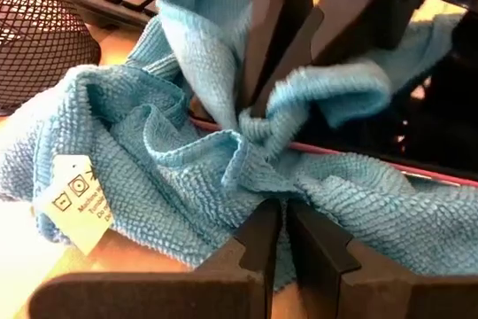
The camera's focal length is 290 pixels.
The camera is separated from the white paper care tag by 10 cm.
